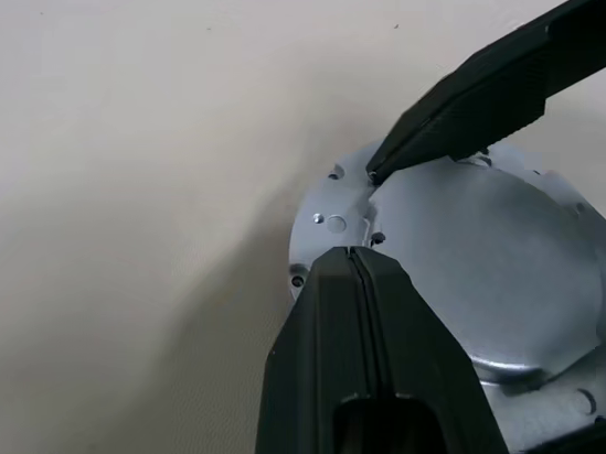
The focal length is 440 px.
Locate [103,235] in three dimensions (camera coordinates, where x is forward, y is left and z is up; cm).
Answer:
(13.2, 6.0, -0.2)

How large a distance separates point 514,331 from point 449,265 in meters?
0.021

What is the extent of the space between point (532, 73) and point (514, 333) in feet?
0.218

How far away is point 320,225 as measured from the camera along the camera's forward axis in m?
0.117

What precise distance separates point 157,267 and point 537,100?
0.384ft

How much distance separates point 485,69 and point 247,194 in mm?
81

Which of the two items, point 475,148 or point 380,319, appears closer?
point 380,319

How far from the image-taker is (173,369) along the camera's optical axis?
0.115 metres

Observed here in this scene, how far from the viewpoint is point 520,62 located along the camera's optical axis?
0.354 ft

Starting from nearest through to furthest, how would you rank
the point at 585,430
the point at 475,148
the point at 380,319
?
the point at 380,319 < the point at 585,430 < the point at 475,148

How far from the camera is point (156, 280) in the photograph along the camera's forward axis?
127mm

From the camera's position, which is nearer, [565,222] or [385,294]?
[385,294]

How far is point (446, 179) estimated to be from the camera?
0.120 meters

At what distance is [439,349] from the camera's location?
0.063 m

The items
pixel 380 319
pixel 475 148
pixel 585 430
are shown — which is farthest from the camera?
pixel 475 148

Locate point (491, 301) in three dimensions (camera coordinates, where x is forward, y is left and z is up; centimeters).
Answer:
(10.3, -4.5, -1.8)

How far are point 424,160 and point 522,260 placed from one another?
3.7 centimetres

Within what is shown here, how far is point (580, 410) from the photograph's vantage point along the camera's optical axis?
93mm

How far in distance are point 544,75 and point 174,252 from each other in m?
0.115

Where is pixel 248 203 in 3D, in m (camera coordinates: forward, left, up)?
(0.146, 0.018, 0.008)

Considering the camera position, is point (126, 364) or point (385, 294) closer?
point (385, 294)

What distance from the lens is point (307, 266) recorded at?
11.0 centimetres

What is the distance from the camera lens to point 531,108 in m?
0.118
